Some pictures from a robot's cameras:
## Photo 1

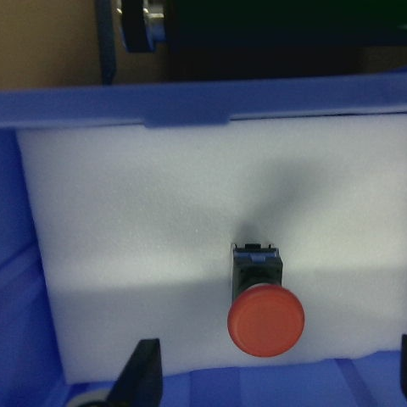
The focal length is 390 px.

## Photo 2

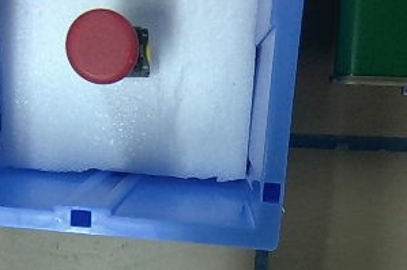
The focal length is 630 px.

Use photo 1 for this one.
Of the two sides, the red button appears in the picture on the right.
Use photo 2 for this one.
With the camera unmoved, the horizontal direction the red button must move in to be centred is right.
